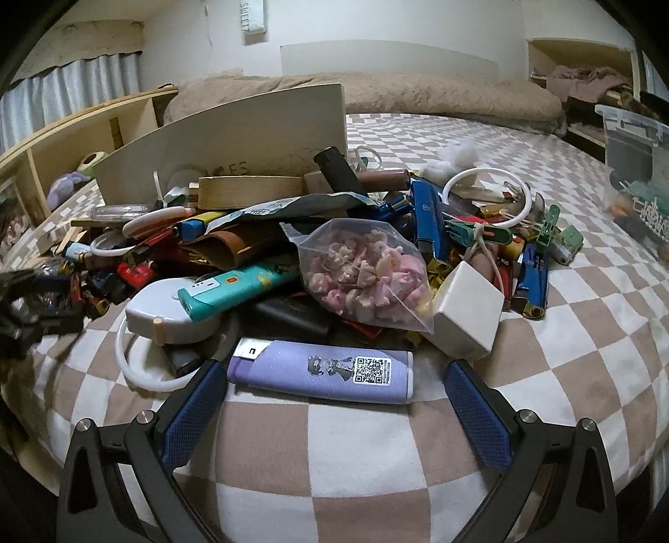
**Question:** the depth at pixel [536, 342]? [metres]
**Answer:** Roughly 0.100 m from the viewpoint.

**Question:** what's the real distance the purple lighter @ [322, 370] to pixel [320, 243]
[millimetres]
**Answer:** Close to 53 mm.

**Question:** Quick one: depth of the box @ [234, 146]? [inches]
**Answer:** Its depth is about 7.5 in.

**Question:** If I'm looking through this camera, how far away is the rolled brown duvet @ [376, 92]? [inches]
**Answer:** Roughly 30.5 in from the viewpoint.

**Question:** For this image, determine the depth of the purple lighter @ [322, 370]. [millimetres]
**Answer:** Somewhere near 97 mm.

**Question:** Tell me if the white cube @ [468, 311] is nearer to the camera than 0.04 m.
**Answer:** no

